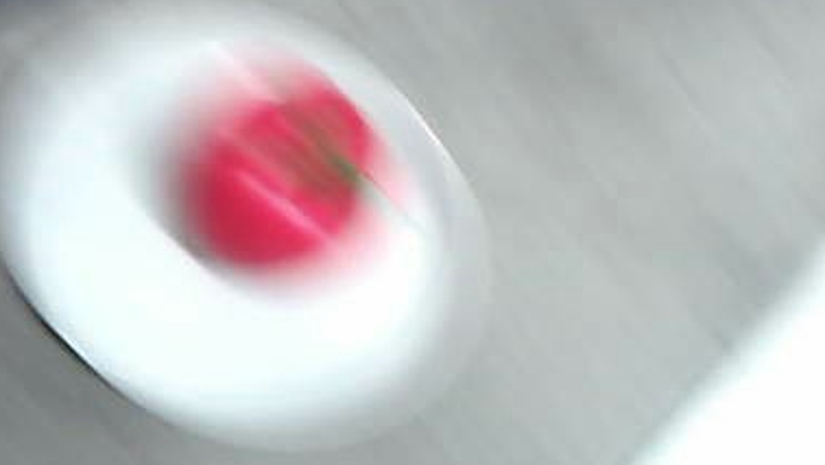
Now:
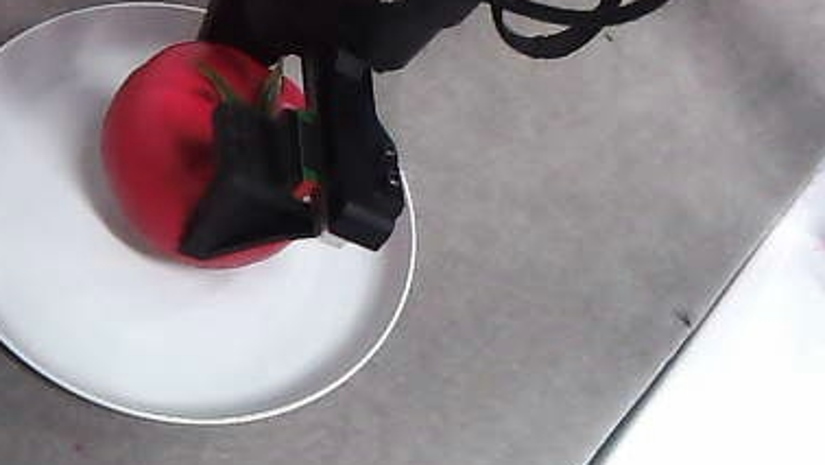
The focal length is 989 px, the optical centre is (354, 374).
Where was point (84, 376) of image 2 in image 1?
[133, 373]
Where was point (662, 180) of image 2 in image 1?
[711, 208]
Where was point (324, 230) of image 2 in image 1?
moved
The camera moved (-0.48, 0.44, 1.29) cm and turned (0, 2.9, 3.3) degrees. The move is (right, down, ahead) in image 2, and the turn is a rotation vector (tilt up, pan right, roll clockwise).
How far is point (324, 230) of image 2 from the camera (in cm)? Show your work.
In image 1: it moved, so can't triangulate
Depth ~ 34.1 cm
